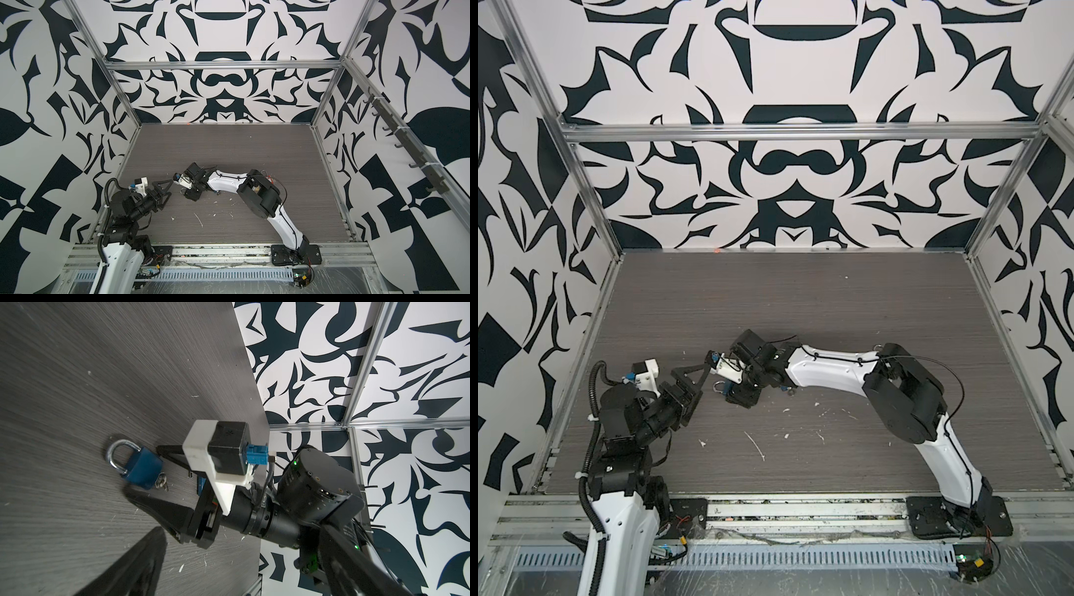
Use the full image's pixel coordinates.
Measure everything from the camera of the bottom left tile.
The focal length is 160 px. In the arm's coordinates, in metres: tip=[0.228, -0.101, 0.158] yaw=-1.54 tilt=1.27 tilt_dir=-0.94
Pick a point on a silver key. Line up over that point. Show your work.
Silver key: pixel (161, 483)
Spot straight below the gripper: (80, 511)
Offset right in the picture ≈ 0.088 m
Offset up in the picture ≈ 0.012 m
Picture right, in the arm's axes = (cos(yaw), sin(yaw)) = (cos(-1.54), sin(-1.54)) = (0.031, -1.000)
Picture up, in the arm's axes = (-sin(yaw), cos(yaw)) = (1.000, 0.031)
Move = offset right × picture right + offset up × picture up = 0.088 × (0.031, -1.000) + 0.012 × (1.000, 0.031) = (0.015, -0.088) m
New position = tip + move = (0.228, -0.101) + (0.015, -0.088) = (0.243, -0.189) m
Length of the move = √(0.015² + (-0.088)²) = 0.089 m
Lined up already (within 0.02 m)? 0.089 ≥ 0.02, so no
